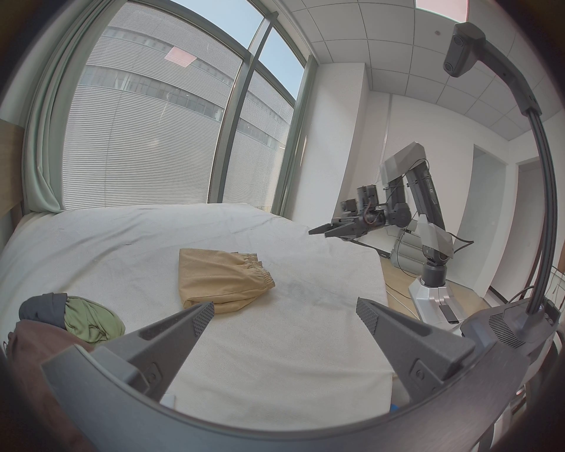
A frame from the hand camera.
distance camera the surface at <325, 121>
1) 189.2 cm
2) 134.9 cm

1)

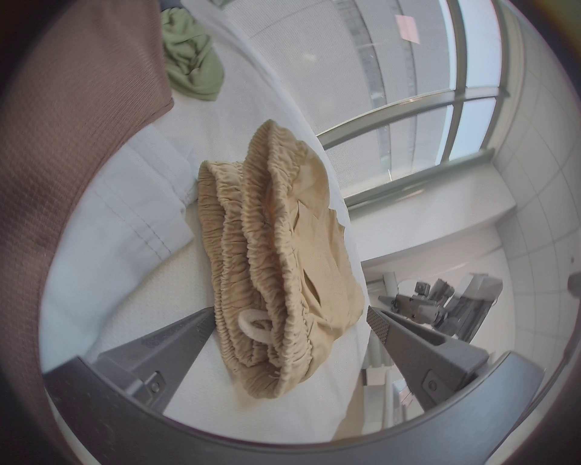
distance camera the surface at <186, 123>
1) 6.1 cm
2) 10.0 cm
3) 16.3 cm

2)

